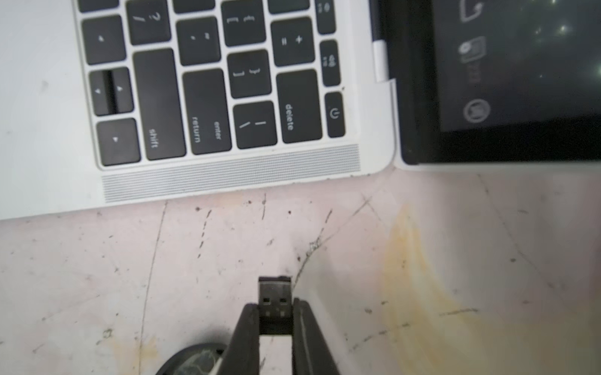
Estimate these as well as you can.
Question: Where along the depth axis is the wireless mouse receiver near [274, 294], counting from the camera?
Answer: About 94 mm

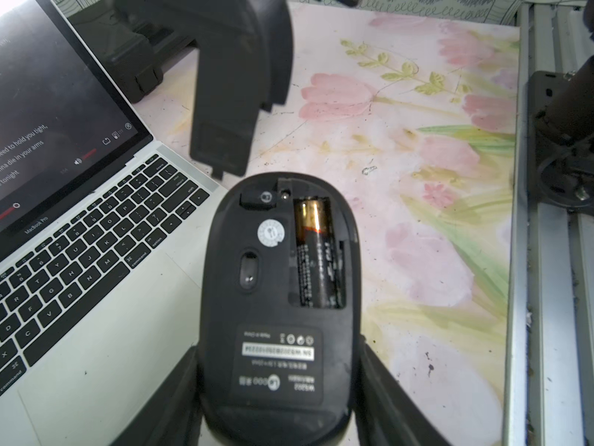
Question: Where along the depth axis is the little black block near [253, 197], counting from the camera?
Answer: About 97 mm

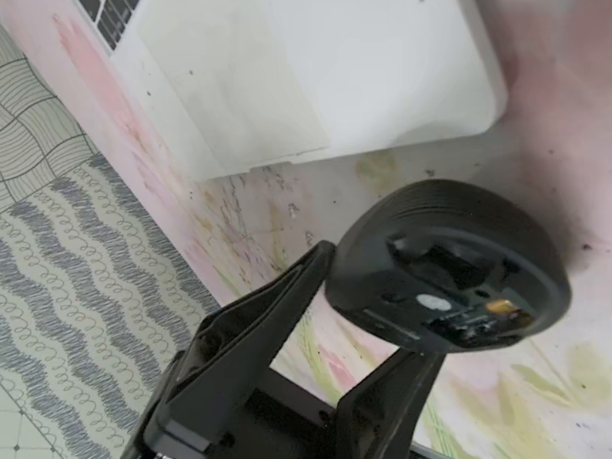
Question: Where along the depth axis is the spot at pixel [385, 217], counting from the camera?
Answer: About 148 mm

